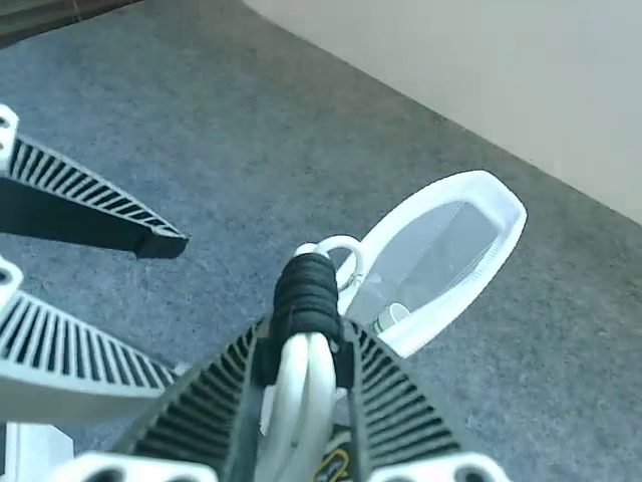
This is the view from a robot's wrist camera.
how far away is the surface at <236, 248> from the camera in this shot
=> I'd estimate 41.0 cm.
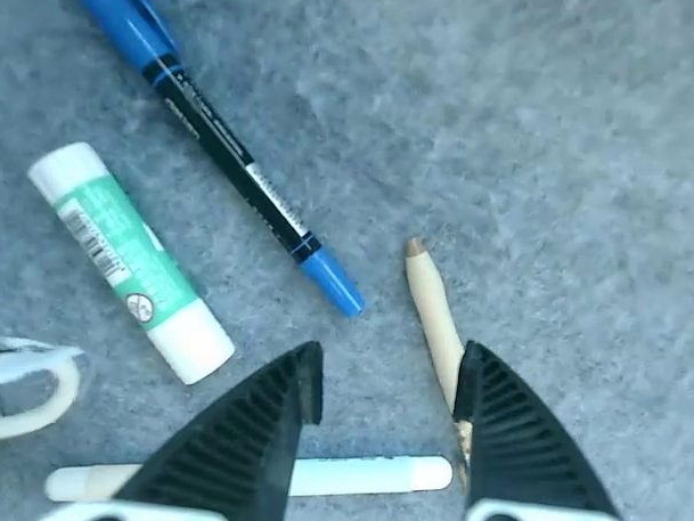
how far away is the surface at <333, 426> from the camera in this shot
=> I'd estimate 18.6 cm.
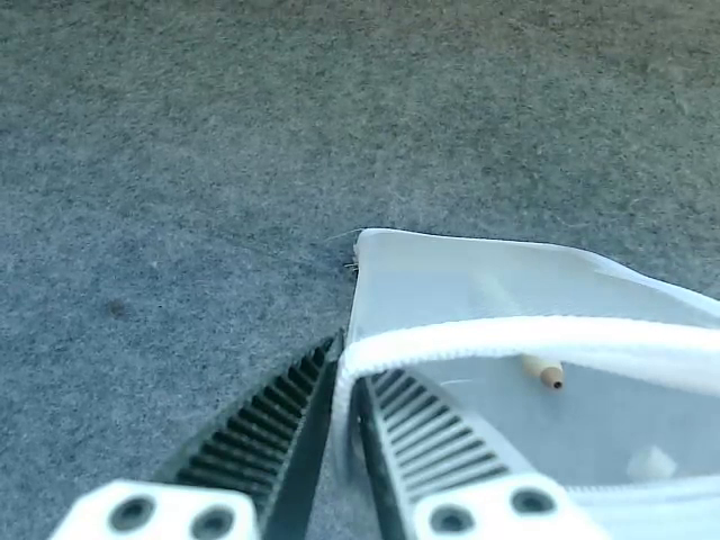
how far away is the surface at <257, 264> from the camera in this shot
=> I'd estimate 29.9 cm.
